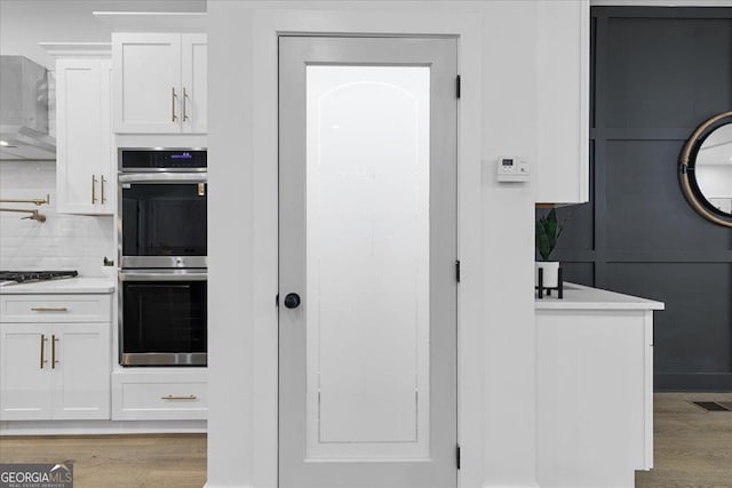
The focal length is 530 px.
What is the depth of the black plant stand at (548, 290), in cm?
260.5
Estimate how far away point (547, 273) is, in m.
2.619
